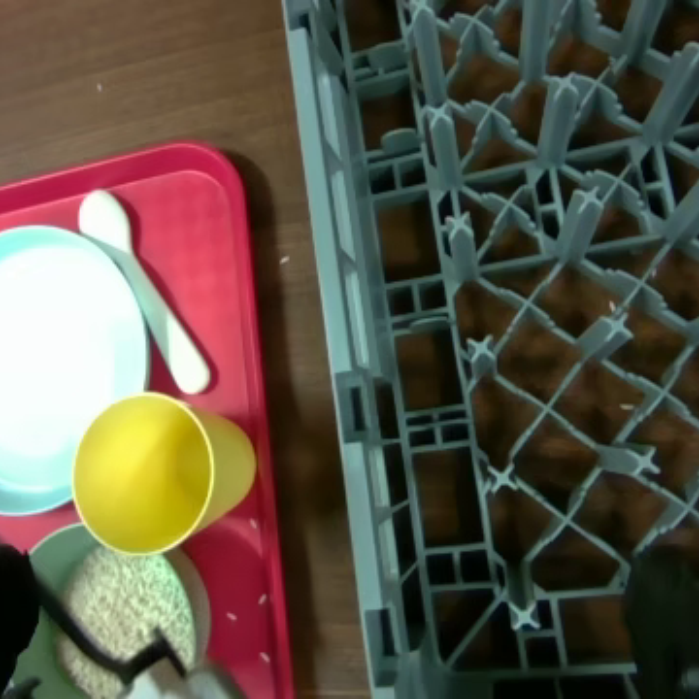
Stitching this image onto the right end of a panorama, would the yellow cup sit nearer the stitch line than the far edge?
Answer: yes
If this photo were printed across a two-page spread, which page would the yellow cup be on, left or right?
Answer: left
